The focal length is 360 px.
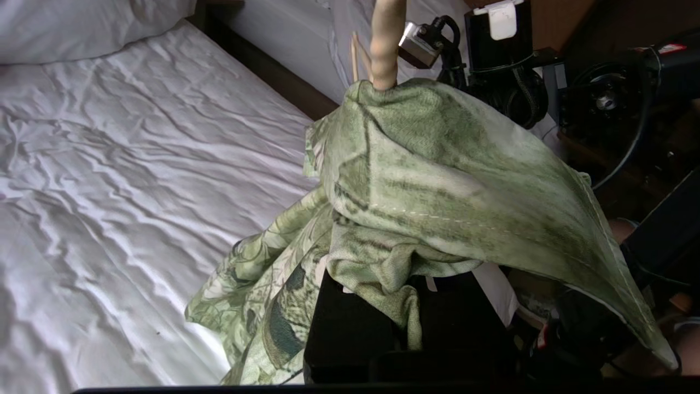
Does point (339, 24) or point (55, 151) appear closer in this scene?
point (55, 151)

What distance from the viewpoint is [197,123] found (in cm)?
75.1

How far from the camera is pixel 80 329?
417 mm

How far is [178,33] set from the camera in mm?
1003

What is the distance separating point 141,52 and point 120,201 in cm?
50.8

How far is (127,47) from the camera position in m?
0.86

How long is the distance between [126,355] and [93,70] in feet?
2.16

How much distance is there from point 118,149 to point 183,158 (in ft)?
0.36

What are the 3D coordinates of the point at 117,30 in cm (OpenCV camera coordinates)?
(-53.8, -39.7, 81.1)

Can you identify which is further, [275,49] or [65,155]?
[275,49]

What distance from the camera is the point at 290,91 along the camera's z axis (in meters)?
1.76

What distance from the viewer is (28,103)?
2.111 feet

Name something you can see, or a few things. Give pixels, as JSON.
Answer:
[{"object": "hanger", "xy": [386, 44]}]

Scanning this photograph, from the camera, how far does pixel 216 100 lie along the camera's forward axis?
2.720 ft

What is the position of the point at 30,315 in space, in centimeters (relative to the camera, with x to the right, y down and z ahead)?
(-37.4, 13.3, 41.0)

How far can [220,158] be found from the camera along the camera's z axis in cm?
69.5

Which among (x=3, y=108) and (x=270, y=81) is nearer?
(x=3, y=108)

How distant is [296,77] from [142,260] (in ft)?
4.51
